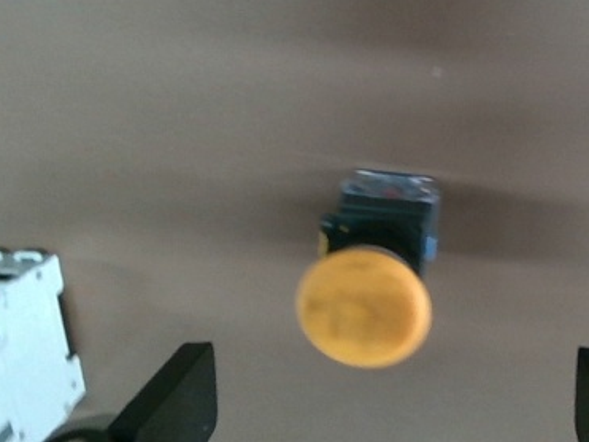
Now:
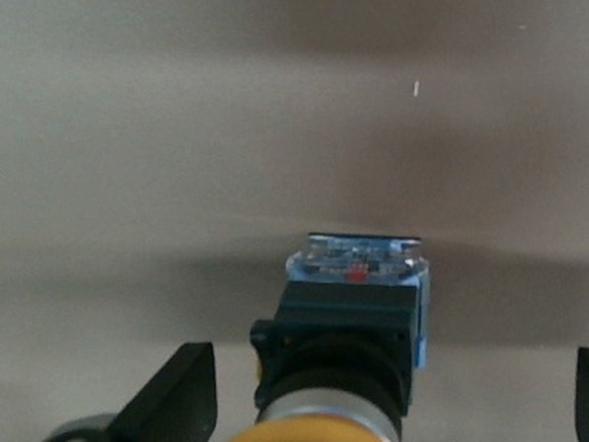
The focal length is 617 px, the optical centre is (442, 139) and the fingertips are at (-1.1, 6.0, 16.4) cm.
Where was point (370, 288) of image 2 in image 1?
[399, 201]
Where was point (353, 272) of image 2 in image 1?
[387, 192]
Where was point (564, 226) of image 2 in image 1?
[540, 176]
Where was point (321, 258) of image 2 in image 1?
[365, 183]
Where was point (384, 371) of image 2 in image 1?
[407, 244]
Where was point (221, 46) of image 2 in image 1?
[299, 37]
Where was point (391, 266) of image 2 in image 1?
[413, 191]
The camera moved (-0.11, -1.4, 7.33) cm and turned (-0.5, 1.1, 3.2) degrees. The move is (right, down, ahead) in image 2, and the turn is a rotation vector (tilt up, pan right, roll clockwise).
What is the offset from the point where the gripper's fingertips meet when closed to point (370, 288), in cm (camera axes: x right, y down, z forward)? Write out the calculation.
Match in image 1: (399, 201)
Lens distortion: small
Without the rotation = (399, 201) rotated by (0.5, -1.1, -3.2) degrees = (391, 198)
Parallax in y = 198 - 288 = -90 px
Pixels from centre = 198 - 139 = 59 px
Depth = (focal length × move down - pixels from centre × move ahead) / parallax = (617 × (-1.4) - 59 × 7.33) / (-90) = (-863.8 - 432.47) / (-90) = -1296.27 / (-90) = 14.4 cm
Right of the camera = (x - centre x) × depth / focal length = (370 - 442) × 14.4 / 617 = -1.7 cm
Down from the camera = (y - centre y) × depth / focal length = (288 - 139) × 14.4 / 617 = 3.5 cm
From the fingertips = (right, down, depth) - fingertips = (-1.7, 3.5, 14.4) - (-1.1, 6.0, 16.4) = (-0.6, -2.5, -2.0) cm
Would closing now pinch that exact spot? no
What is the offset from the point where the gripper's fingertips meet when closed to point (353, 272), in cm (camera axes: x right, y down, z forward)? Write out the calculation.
Match in image 1: (387, 192)
Lens distortion: small
Without the rotation = (387, 192) rotated by (0.5, -1.1, -3.2) degrees = (378, 190)
Parallax in y = 190 - 272 = -82 px
Pixels from centre = 190 - 139 = 51 px
Depth = (focal length × move down - pixels from centre × move ahead) / parallax = (617 × (-1.4) - 51 × 7.33) / (-82) = (-863.8 - 373.83) / (-82) = -1237.63 / (-82) = 15.1 cm
Right of the camera = (x - centre x) × depth / focal length = (353 - 442) × 15.1 / 617 = -2.2 cm
Down from the camera = (y - centre y) × depth / focal length = (272 - 139) × 15.1 / 617 = 3.3 cm
From the fingertips = (right, down, depth) - fingertips = (-2.2, 3.3, 15.1) - (-1.1, 6.0, 16.4) = (-1.1, -2.7, -1.3) cm
Would closing now pinch that exact spot? no
